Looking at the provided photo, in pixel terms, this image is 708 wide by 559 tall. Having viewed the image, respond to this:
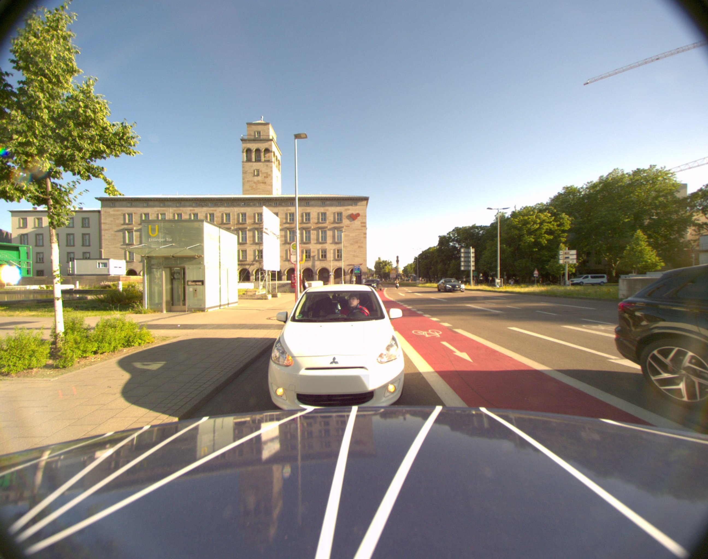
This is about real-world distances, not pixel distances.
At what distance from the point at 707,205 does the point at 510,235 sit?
114 ft

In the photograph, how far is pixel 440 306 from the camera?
1423 centimetres

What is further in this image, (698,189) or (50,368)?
(698,189)

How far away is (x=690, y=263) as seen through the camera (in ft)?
171

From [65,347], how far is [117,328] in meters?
1.47

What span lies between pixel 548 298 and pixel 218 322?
19070 mm

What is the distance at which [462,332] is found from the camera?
7482 millimetres

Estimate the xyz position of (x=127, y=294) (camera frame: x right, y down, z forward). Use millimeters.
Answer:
(-12781, 699, 13972)

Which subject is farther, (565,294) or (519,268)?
(519,268)

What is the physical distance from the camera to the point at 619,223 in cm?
4943

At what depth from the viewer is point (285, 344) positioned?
10.2ft

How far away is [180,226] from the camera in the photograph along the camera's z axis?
11230 mm

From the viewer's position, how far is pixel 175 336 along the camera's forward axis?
23.2 ft

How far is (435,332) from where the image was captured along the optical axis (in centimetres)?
763

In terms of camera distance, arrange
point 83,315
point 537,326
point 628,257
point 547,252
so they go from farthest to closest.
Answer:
point 547,252, point 628,257, point 83,315, point 537,326

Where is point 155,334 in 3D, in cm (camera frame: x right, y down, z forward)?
(-586, 153, 727)

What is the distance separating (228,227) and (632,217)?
285ft

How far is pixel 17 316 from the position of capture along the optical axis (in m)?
10.5

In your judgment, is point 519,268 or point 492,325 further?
point 519,268

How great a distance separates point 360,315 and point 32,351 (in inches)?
218

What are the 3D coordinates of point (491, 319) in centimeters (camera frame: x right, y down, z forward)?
(514, 142, 939)

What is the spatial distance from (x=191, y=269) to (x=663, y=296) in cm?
1401

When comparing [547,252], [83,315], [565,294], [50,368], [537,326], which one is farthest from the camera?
[547,252]
